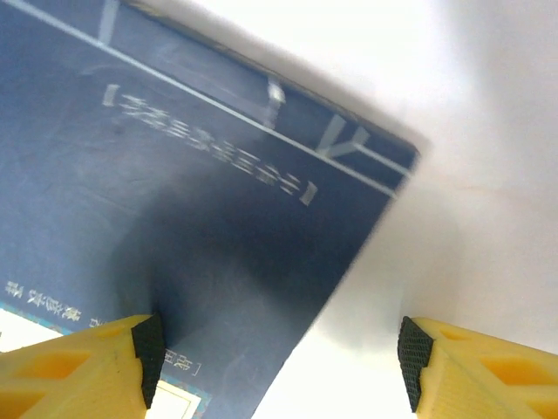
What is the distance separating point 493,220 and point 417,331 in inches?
1.30

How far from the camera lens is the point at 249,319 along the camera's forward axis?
0.09 meters

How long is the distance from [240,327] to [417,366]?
0.150 feet

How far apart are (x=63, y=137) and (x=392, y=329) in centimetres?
9.8

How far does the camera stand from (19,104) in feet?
0.25

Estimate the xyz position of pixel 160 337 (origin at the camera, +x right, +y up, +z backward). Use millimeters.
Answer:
(-31, -34, -92)

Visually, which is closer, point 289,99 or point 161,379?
point 289,99

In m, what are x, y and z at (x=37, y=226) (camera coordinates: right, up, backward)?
(-0.061, -0.004, -0.087)

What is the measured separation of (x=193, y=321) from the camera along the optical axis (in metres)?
0.09

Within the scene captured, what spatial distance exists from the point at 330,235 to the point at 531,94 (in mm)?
53

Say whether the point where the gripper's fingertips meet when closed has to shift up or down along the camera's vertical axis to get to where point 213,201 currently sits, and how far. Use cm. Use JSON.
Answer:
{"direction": "up", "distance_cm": 3.6}

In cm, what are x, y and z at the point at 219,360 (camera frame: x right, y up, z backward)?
(-1.6, -4.3, -9.6)

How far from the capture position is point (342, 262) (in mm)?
84

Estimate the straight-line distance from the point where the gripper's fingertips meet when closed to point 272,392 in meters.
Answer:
0.03

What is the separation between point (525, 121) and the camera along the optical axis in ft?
0.25

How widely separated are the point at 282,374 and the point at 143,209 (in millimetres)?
64

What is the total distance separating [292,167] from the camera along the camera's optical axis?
78 millimetres

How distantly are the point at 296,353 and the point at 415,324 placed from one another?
36 mm

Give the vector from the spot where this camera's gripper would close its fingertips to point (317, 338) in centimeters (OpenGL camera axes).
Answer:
(1.0, -0.3, -0.4)

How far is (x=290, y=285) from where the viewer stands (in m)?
0.09

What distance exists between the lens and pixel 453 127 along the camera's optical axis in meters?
0.08

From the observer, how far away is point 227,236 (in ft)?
0.28

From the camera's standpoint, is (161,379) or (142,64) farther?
(161,379)

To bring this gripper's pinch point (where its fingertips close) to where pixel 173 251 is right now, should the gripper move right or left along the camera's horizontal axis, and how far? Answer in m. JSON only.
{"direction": "left", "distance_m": 0.028}
